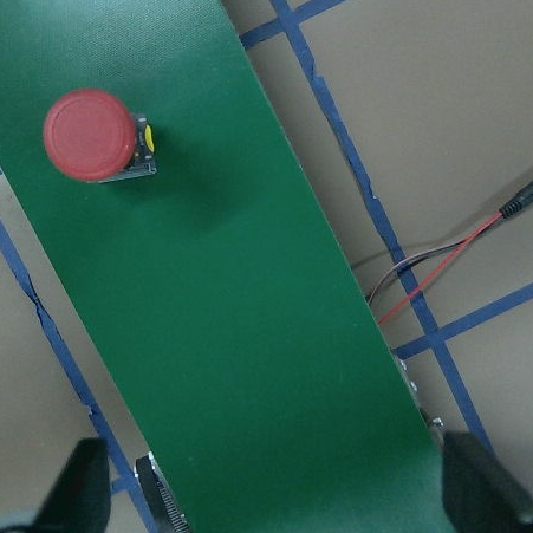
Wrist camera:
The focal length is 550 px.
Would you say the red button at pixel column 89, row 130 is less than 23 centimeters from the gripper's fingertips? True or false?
true

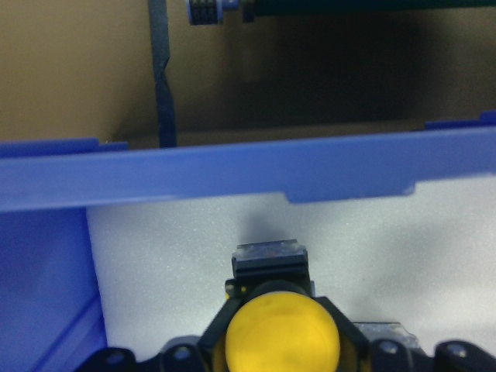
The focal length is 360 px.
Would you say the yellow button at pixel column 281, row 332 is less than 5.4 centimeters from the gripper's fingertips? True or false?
true

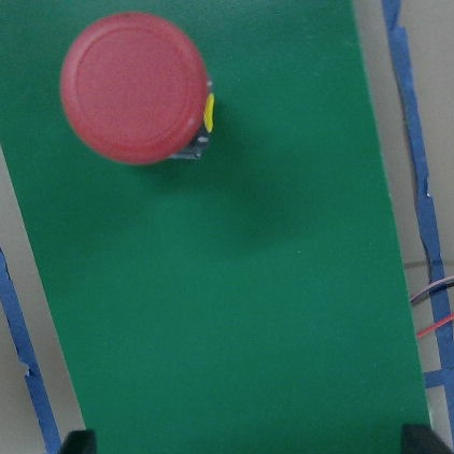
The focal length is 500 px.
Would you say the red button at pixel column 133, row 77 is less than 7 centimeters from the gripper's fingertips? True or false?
false

